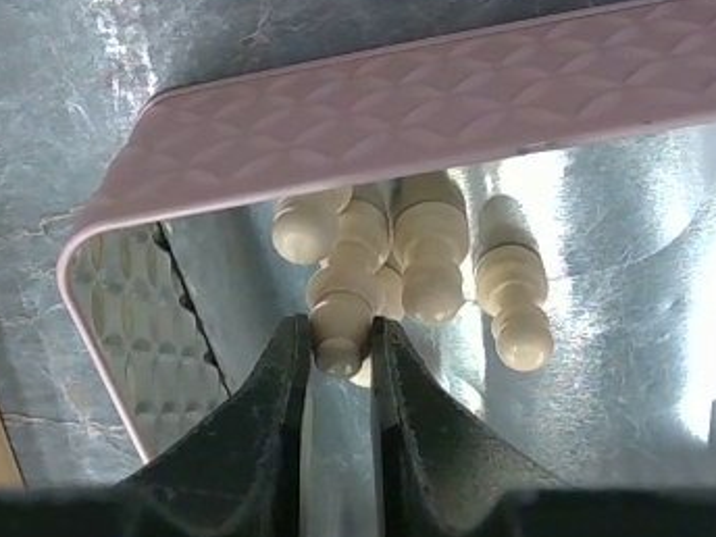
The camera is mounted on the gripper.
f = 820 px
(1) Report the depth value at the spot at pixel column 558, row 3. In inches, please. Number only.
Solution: 5.9
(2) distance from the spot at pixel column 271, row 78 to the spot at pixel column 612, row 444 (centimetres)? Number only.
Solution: 13.1
